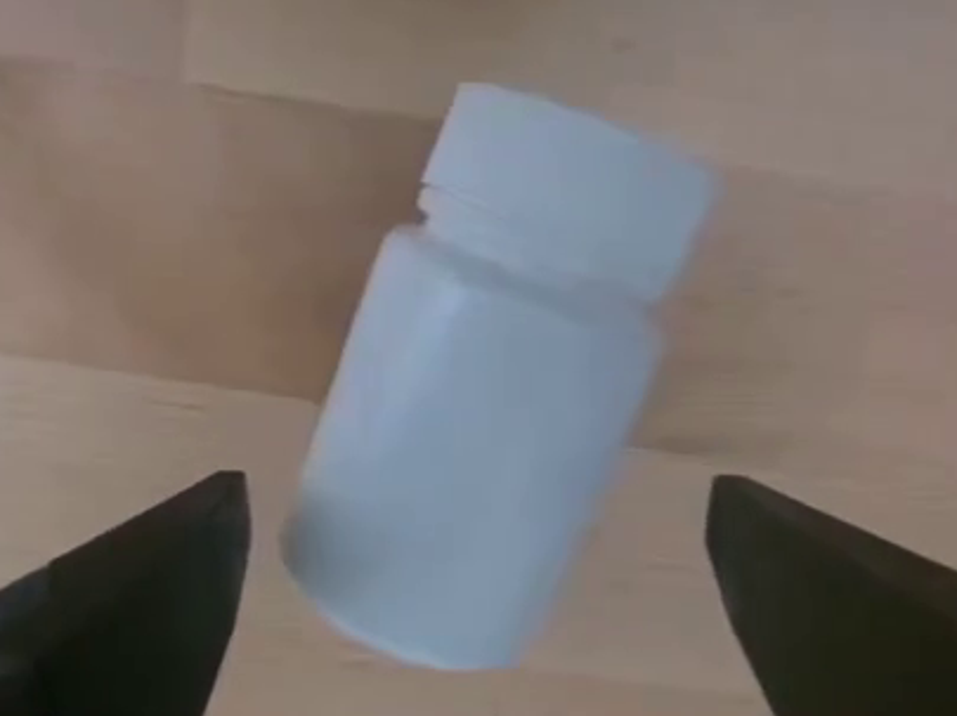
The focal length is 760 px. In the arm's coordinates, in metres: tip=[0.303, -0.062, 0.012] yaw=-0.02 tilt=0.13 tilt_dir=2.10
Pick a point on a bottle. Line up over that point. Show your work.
Bottle: pixel (502, 348)
Where the gripper would land: (486, 504)
Error right in the picture ~ 0.000 m
Error up in the picture ~ 0.027 m
Picture right, in the arm's axes = (cos(yaw), sin(yaw)) = (cos(-0.02), sin(-0.02)) = (1.000, -0.020)
Picture up, in the arm's axes = (-sin(yaw), cos(yaw)) = (0.020, 1.000)
Move = error right * picture right + error up * picture up = 0.000 * (1.000, -0.020) + 0.027 * (0.020, 1.000) = (0.001, 0.027) m
Target = tip + move = (0.303, -0.062) + (0.001, 0.027) = (0.304, -0.035) m
Distance to move = sqrt(0.001**2 + 0.027**2) = 0.027 m
Lined up before the move (within 0.02 m)? 0.027 >= 0.02, so no
